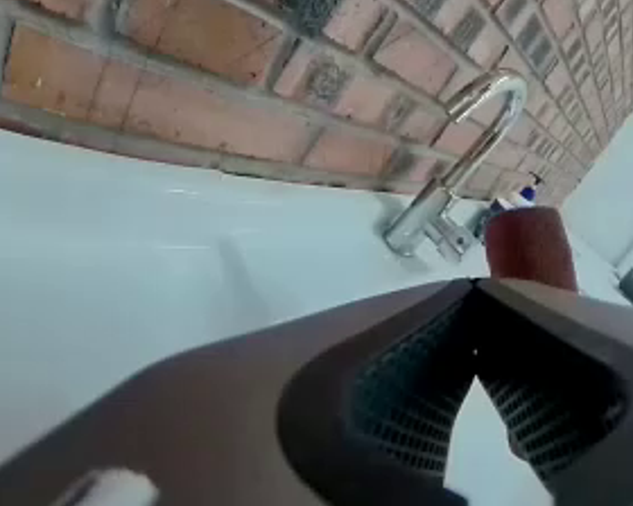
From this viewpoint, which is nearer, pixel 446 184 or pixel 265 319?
pixel 265 319

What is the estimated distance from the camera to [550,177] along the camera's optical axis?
86.9cm

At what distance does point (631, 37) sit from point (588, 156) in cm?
62.6

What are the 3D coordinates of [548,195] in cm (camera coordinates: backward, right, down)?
(-100.8, 79.1, -15.7)

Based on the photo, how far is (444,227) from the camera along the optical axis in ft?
1.329

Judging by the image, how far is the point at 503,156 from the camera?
1.879 ft

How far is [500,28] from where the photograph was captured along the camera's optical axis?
11.58 inches

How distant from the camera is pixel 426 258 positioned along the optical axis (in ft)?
1.559

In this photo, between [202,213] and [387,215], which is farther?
[387,215]

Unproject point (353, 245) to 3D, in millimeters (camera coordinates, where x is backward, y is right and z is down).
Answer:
(-406, 41, -8)

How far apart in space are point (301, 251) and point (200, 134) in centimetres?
14.6

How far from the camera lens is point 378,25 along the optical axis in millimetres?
244

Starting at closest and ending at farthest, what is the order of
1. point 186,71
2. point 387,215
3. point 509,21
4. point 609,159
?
1. point 186,71
2. point 509,21
3. point 387,215
4. point 609,159

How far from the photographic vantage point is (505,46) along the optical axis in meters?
0.323

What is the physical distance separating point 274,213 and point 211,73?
0.485ft

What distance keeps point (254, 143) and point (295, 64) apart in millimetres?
79

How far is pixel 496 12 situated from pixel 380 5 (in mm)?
163

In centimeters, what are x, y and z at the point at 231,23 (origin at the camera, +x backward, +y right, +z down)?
(-20.6, -6.8, -14.3)

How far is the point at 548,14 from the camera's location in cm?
30.3

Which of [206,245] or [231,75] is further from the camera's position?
[206,245]

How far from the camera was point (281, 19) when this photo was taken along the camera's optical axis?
0.703ft

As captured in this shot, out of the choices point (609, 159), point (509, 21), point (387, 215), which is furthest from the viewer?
point (609, 159)

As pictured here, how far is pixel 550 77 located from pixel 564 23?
0.120m
